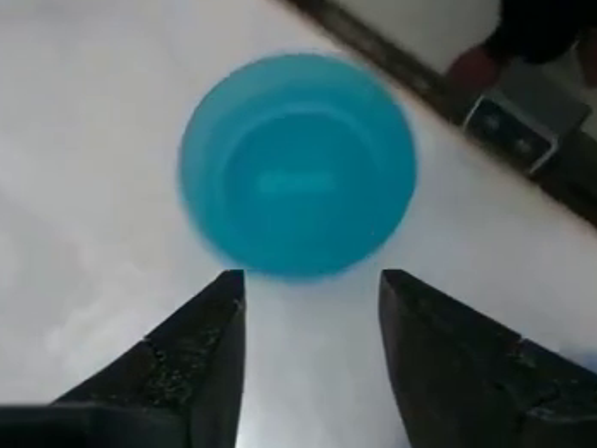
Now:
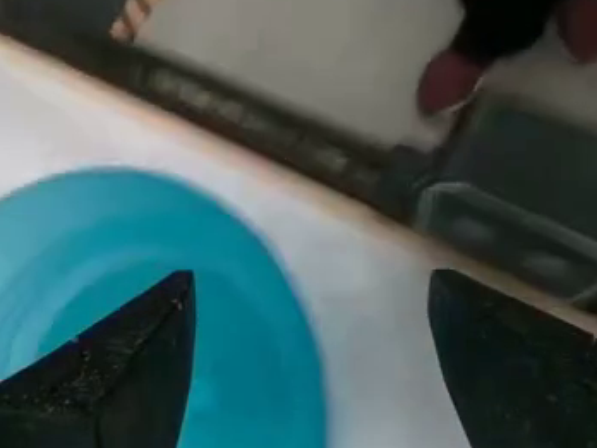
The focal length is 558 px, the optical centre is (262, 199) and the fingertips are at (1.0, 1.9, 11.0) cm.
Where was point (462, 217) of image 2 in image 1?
[491, 113]
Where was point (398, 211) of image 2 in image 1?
[455, 118]
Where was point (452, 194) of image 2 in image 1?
[489, 99]
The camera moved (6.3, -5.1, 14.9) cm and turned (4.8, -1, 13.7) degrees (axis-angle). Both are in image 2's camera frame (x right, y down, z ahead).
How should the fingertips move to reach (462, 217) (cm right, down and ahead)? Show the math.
Same point in image 1: (491, 113)
Lens distortion: small
With the camera's turn undone = (491, 113) rotated by (-4.8, 1, -13.7) degrees = (478, 107)
Shift in y = 107 - 217 = -110 px
Pixels from centre = 107 - 199 = -92 px
Depth = (focal length · move down - pixels from centre · move ahead) / shift = (558 · (-5.1) - (-92) · 14.9) / (-110) = (-2845.8 - (-1370.8)) / (-110) = -1475 / (-110) = 13.4 cm
Right of the camera = (x - centre x) · depth / focal length = (462 - 262) · 13.4 / 558 = 4.8 cm
Down from the camera = (y - centre y) · depth / focal length = (217 - 199) · 13.4 / 558 = 0.4 cm
From the fingertips = (right, down, depth) - fingertips = (4.8, 0.4, 13.4) - (1.0, 1.9, 11.0) = (3.8, -1.5, 2.4) cm
Between the fingers? no
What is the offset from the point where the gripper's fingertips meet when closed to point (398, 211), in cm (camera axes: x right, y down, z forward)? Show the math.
Same point in image 1: (455, 118)
Lens distortion: small
With the camera's turn undone = (455, 118) rotated by (-4.8, 1, -13.7) degrees = (444, 120)
Shift in y = 120 - 211 = -91 px
Pixels from centre = 120 - 199 = -79 px
Depth = (focal length · move down - pixels from centre · move ahead) / shift = (558 · (-5.1) - (-79) · 14.9) / (-91) = (-2845.8 - (-1177.1)) / (-91) = -1668.7 / (-91) = 18.3 cm
Right of the camera = (x - centre x) · depth / focal length = (398 - 262) · 18.3 / 558 = 4.5 cm
Down from the camera = (y - centre y) · depth / focal length = (211 - 199) · 18.3 / 558 = 0.4 cm
From the fingertips = (right, down, depth) - fingertips = (4.5, 0.4, 18.3) - (1.0, 1.9, 11.0) = (3.5, -1.5, 7.3) cm
Between the fingers? no
